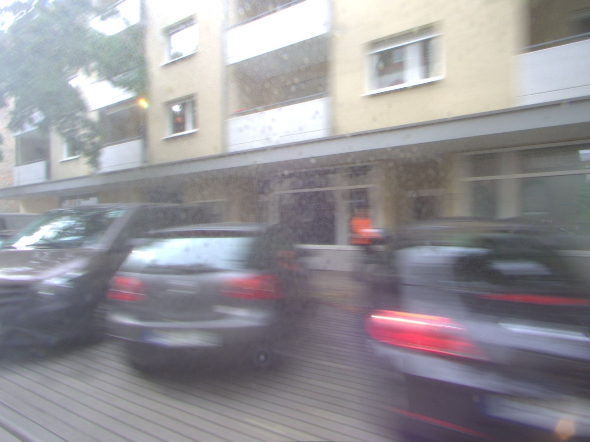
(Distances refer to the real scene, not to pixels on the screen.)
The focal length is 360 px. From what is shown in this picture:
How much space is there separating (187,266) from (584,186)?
308 inches

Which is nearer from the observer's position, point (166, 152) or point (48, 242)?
point (48, 242)

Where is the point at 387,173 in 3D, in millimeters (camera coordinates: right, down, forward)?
(2441, -1213, 9450)

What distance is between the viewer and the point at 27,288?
422 centimetres

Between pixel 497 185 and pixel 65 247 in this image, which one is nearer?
pixel 65 247

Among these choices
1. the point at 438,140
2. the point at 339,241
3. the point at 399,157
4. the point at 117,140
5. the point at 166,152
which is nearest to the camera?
the point at 438,140

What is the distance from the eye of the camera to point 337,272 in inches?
398

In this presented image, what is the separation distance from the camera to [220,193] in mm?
13024

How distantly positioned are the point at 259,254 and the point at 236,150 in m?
8.94

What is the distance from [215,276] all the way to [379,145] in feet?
19.1

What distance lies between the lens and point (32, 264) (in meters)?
4.50

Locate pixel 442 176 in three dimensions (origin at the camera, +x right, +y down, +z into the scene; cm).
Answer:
(412, -118, 988)

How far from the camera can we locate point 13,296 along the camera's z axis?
13.9 feet

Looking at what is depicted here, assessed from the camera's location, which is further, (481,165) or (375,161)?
(375,161)

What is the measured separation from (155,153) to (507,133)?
12.7 meters

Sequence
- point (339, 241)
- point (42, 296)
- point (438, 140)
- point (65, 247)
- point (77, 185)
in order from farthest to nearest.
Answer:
point (77, 185) → point (339, 241) → point (438, 140) → point (65, 247) → point (42, 296)

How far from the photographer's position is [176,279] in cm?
322

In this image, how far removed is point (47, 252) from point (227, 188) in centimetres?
807

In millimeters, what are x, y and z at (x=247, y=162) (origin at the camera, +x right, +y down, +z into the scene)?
(-1307, -1560, 10279)

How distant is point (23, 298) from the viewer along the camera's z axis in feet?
13.6

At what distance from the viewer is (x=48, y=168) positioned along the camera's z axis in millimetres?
19920

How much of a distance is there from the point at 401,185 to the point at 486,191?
8.17 ft

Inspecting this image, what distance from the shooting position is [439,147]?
26.3ft
